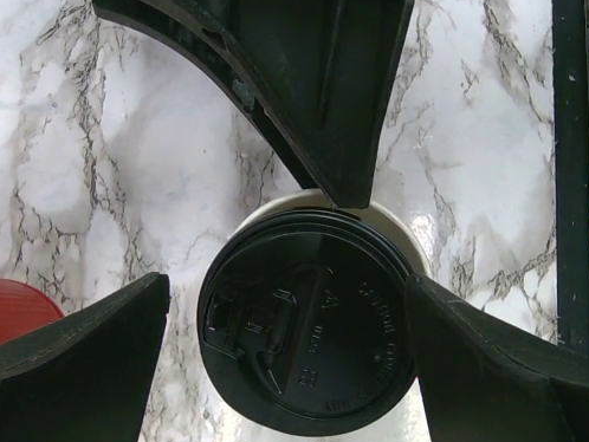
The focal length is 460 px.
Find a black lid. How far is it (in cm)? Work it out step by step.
Location: (303, 325)
Edge pixels: (301, 209), (309, 435)
Apparent size = √((309 − 301)² + (435 − 209)²) = 226 px
Real size ≈ 8.3 cm
Depth = focal length × real size ÷ apparent size = 460 × 8.3 ÷ 226 = 16.9 cm
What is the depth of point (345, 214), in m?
0.17
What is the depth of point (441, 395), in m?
0.11
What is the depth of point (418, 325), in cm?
13.6
